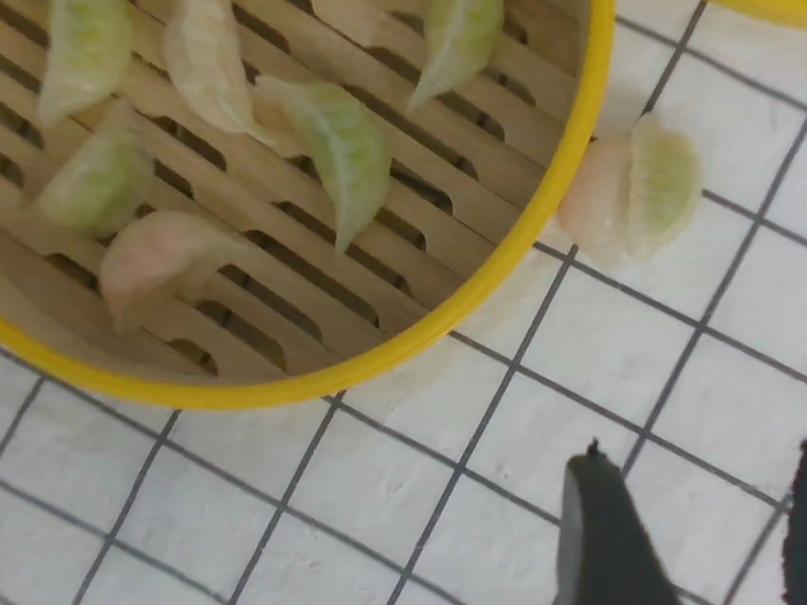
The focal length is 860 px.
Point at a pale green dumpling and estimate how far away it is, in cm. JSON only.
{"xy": [457, 1], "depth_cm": 25.4}
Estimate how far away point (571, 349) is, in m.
0.288
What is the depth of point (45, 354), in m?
0.242
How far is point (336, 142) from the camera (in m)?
0.252
